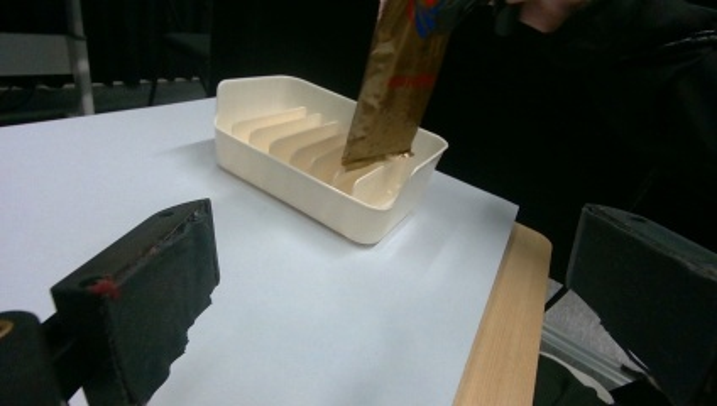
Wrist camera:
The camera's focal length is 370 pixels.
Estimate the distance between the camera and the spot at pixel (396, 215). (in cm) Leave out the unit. 36.5
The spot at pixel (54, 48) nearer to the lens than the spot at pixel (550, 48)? No.
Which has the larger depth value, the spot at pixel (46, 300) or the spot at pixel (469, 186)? spot at pixel (469, 186)
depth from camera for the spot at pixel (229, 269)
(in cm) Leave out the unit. 29.1
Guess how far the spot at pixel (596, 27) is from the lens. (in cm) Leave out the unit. 35.2
